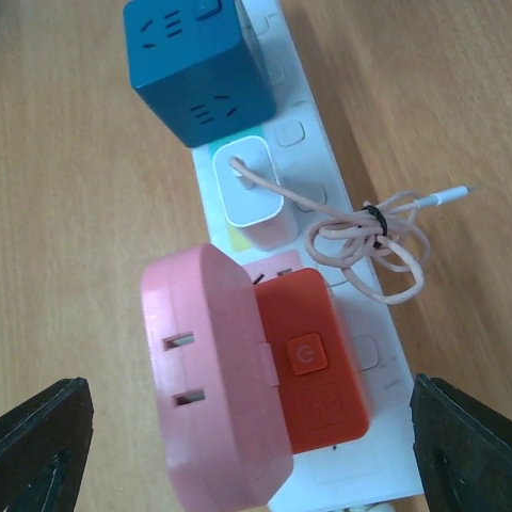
**Question:** In gripper coordinates, how is the plug at <194, 53> offset from the fingertips (cm)? A rough figure will do. Answer in JSON. Count left and down and forward as positive.
**Answer:** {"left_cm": 3, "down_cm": -7, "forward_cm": 14}

